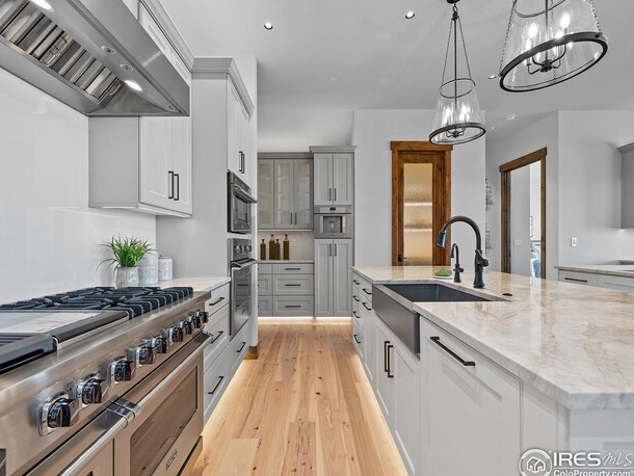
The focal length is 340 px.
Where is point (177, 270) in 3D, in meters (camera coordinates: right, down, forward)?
(-1.01, 0.24, 2.42)

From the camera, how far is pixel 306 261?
16.5ft

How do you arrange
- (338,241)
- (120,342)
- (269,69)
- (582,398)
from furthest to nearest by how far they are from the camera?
(338,241), (269,69), (120,342), (582,398)

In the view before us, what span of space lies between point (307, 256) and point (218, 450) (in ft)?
13.6

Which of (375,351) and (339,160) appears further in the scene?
(339,160)

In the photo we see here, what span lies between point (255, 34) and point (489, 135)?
4.47 m

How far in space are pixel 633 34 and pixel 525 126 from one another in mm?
2296

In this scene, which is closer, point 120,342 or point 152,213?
point 120,342

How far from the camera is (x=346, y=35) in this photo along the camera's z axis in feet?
9.81

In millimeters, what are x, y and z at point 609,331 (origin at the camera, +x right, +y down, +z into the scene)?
(795, 253, 918)

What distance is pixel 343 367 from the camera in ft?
10.1

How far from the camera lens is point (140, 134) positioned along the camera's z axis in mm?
1782

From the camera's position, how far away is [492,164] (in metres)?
6.13

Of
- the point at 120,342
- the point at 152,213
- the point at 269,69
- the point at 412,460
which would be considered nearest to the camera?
the point at 120,342

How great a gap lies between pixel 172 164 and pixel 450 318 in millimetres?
1889

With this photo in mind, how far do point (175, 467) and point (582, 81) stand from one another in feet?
16.7

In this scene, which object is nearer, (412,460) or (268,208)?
(412,460)

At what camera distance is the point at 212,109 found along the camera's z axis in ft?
8.15

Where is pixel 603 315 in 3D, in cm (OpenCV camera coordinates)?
(94, 26, 111)

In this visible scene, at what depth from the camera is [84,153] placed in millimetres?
1772

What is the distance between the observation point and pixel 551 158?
4.73 metres

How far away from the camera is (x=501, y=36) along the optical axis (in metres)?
3.05

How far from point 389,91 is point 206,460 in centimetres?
405
